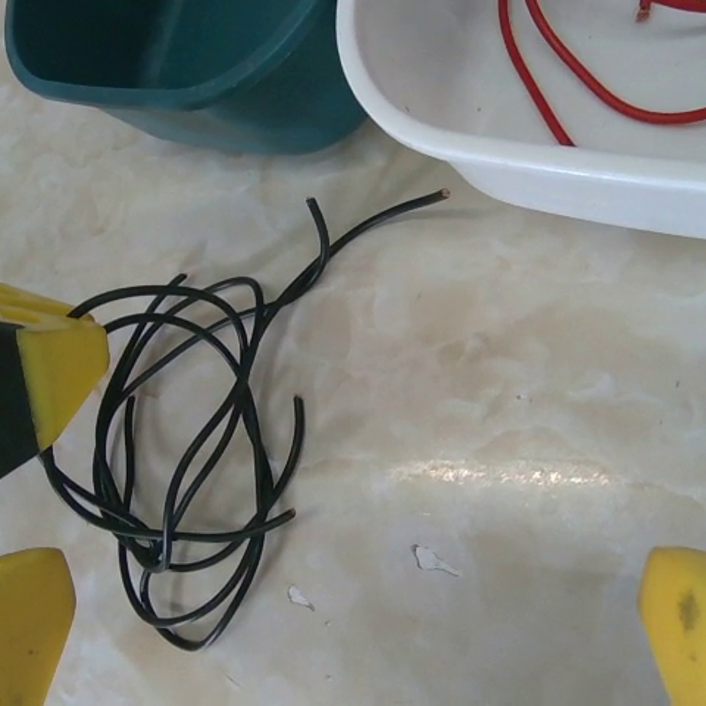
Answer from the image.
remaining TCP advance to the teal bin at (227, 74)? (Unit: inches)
4.6 in

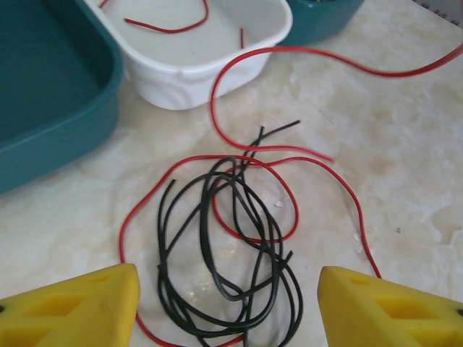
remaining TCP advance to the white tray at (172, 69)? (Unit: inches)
5.7 in

